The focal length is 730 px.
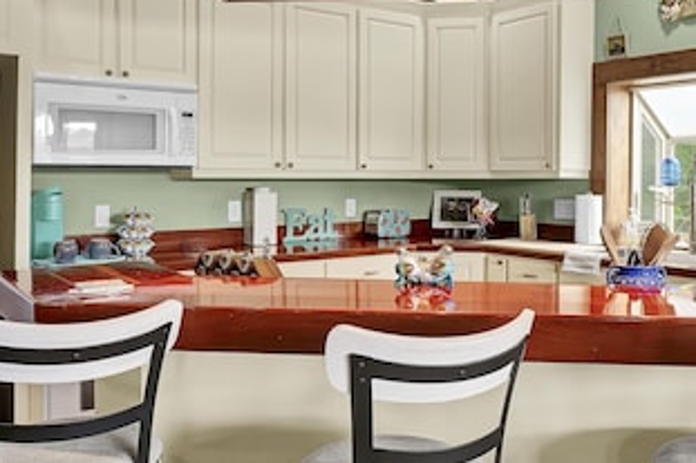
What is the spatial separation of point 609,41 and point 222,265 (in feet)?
9.89

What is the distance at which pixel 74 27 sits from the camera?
3.47 m

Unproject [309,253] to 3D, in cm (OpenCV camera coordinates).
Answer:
(-20, 11, 405)

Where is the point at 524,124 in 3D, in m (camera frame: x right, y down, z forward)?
(1.11, -0.68, 4.49)

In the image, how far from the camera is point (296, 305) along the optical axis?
186 cm

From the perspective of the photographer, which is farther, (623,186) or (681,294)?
(623,186)

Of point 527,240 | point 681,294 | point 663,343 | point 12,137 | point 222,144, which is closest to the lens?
point 663,343

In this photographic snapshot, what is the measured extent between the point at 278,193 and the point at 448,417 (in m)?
2.81

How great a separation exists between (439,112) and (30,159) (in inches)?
97.2

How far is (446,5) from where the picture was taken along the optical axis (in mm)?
4634

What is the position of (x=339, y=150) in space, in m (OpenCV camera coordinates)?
(-0.05, -0.49, 4.43)

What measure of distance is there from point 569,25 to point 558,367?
9.98 feet

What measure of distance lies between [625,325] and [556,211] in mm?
3186

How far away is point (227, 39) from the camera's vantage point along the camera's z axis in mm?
3980

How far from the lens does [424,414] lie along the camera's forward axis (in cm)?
196

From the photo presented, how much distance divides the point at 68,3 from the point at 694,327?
3.04 metres

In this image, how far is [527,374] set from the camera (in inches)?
75.1

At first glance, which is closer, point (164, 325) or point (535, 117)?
point (164, 325)

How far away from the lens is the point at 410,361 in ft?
4.43

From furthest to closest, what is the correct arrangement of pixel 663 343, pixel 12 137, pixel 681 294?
pixel 12 137 > pixel 681 294 > pixel 663 343

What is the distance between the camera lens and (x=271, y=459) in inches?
80.2

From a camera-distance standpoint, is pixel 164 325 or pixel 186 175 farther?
pixel 186 175

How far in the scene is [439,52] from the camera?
469 centimetres
